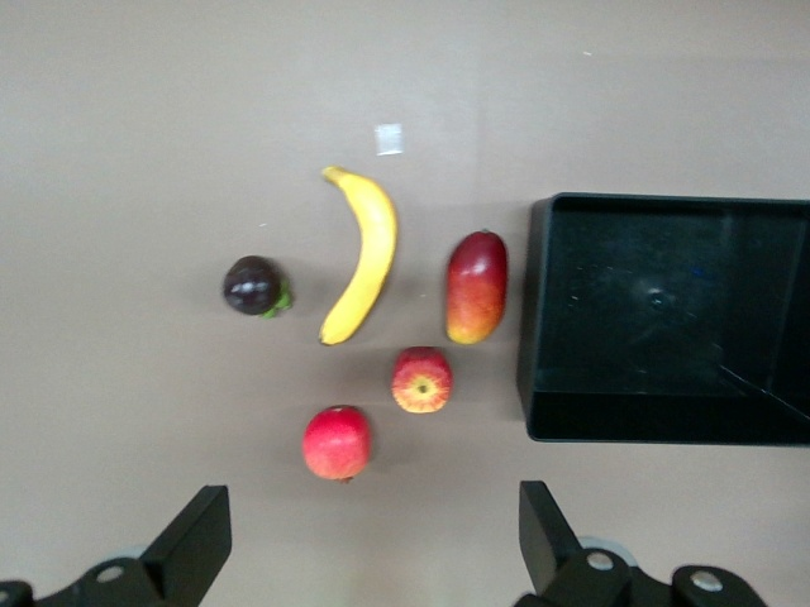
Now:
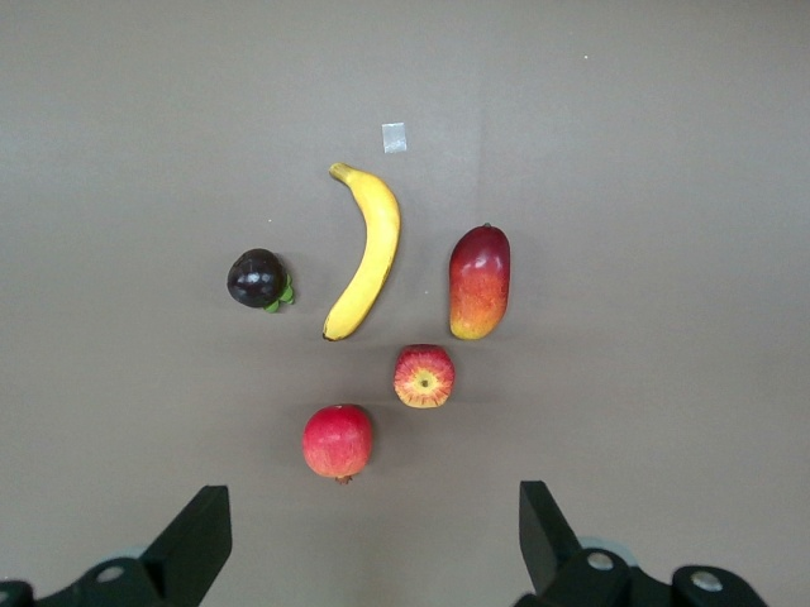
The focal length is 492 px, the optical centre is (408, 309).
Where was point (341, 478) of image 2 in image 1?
[341, 479]
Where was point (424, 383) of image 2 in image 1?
[422, 389]
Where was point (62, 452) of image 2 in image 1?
[62, 456]
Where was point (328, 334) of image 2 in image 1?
[325, 340]
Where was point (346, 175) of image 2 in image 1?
[339, 178]
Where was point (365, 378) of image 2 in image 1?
[362, 381]
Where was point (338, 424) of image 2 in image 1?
[338, 429]
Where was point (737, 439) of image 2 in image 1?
hidden
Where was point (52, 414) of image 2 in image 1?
[49, 419]
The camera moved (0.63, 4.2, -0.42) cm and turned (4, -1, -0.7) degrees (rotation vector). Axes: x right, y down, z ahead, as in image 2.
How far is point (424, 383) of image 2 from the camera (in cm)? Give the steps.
Match in image 1: (422, 389)
Lens distortion: small
Without the rotation = (422, 389) rotated by (-4, 1, 0.7) degrees = (430, 425)
Parallax in y = 425 - 383 = 42 px
Pixels from centre = 425 - 309 = 116 px
Depth = (focal length * move down - pixels from centre * move ahead) / parallax = (492 * 4.2 - 116 * (-0.42)) / 42 = (2066.4 - (-48.72)) / 42 = 2115.12 / 42 = 50.4 cm
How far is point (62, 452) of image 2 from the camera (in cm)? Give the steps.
Match in image 1: (62, 456)
Lens distortion: small
Without the rotation = (62, 456) rotated by (-4, 1, 0.7) degrees = (65, 488)
Parallax in y = 488 - 452 = 36 px
Pixels from centre = 488 - 309 = 179 px
Depth = (focal length * move down - pixels from centre * move ahead) / parallax = (492 * 4.2 - 179 * (-0.42)) / 36 = (2066.4 - (-75.18)) / 36 = 2141.58 / 36 = 59.5 cm
